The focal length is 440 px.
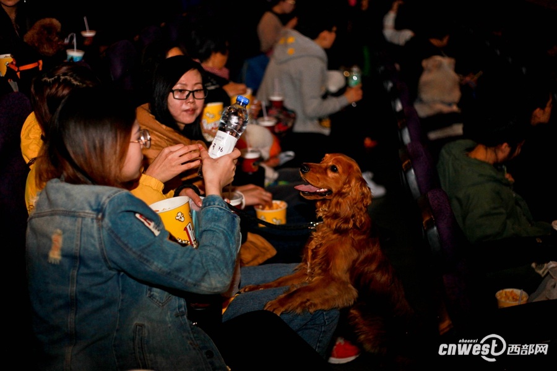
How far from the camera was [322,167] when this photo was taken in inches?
88.3

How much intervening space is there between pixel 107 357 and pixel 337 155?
1441 mm

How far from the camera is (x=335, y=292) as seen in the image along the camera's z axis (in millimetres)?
2018

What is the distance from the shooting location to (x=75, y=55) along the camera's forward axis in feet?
10.7

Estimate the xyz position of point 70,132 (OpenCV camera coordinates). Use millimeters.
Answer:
(-560, -142, 1173)

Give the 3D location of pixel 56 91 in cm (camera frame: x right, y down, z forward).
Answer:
(-100, -42, 196)

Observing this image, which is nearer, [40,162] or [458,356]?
[40,162]

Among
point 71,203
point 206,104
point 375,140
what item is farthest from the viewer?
point 375,140

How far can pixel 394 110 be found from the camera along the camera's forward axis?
3.77m

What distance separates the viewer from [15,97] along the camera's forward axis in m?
1.98

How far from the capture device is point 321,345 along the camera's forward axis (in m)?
1.84

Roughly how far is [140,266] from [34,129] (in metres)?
1.13

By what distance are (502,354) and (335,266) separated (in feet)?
2.62

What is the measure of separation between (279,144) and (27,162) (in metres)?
2.38

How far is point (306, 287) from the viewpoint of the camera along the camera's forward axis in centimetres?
199

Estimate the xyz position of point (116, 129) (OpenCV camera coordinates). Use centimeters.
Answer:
(-45, -15, 120)

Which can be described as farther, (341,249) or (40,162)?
(341,249)

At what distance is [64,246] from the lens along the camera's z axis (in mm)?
1150

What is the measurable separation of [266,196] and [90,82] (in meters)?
1.19

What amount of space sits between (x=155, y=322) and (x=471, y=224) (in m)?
1.81

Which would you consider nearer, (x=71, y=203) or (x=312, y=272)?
(x=71, y=203)

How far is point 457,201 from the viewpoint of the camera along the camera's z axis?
2553mm

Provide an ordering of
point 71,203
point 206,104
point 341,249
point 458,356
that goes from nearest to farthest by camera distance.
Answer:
point 71,203 < point 458,356 < point 341,249 < point 206,104
